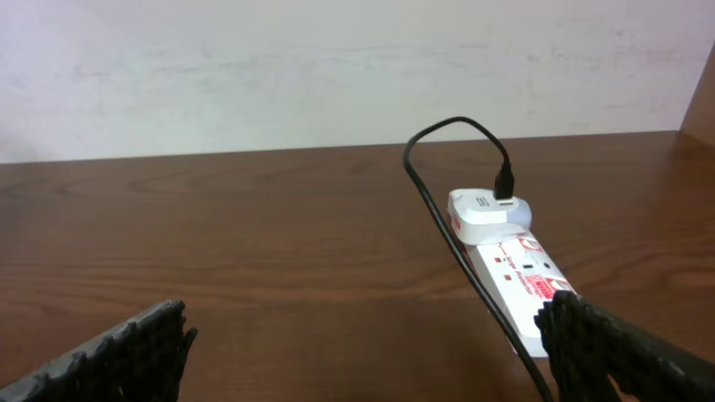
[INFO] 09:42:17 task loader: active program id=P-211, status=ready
Q1. How far are the point at (206,342) and the white adapter @ (489,212) from each other in centimeters?
A1. approximately 26.6 centimetres

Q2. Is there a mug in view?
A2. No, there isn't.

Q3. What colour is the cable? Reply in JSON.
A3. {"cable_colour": "black"}

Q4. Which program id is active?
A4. The active program id is P-211.

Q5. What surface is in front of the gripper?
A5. A brown wood-grain surface.

Q6. Distance, the pale wall @ (334,67) to the socket @ (513,268) in centimeters?
A6. approximately 39.3 centimetres

Q7. I want to know how far the pale wall @ (334,67) is from the camera. Measure in centimeters.
A7. approximately 55.3 centimetres

Q8. Between the socket @ (513,268) and the point at (82,170), how much farther out is the latter in centimeters?
A8. approximately 27.2 centimetres

